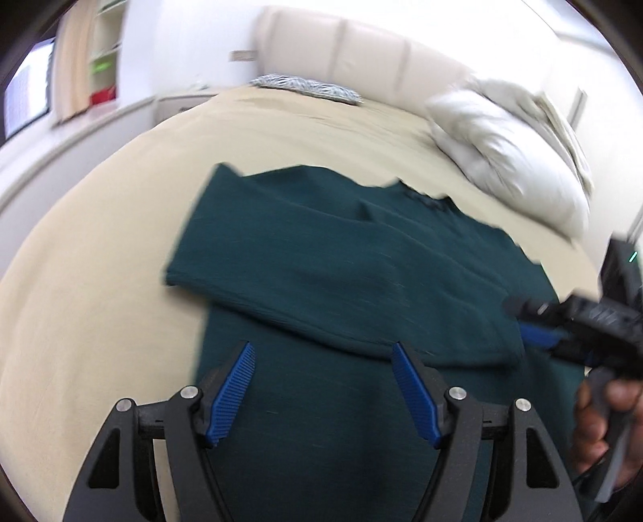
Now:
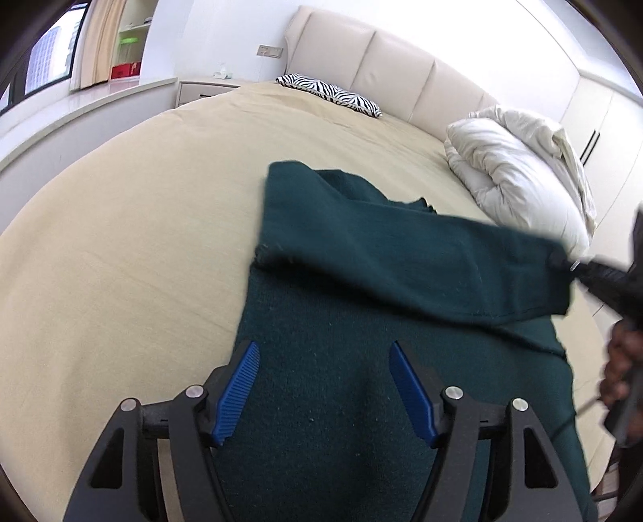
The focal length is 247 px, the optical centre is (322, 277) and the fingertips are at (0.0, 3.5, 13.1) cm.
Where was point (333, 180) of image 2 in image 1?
[297, 177]
